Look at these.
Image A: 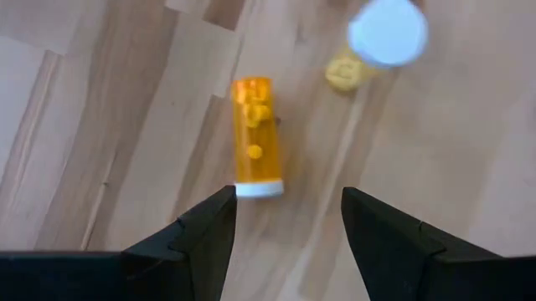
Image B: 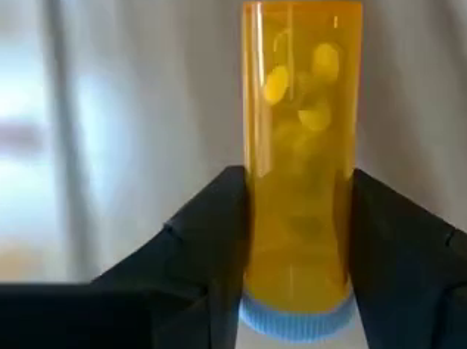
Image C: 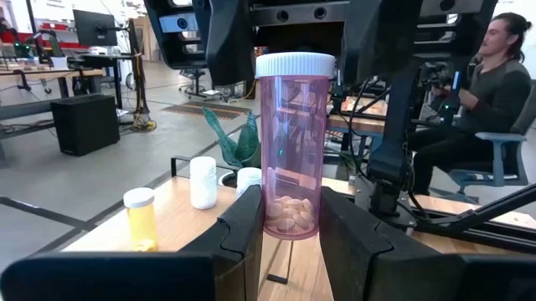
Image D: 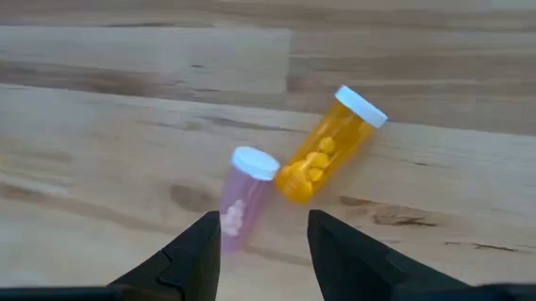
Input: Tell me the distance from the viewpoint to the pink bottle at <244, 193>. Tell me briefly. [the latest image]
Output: Estimated at 19.6 cm.
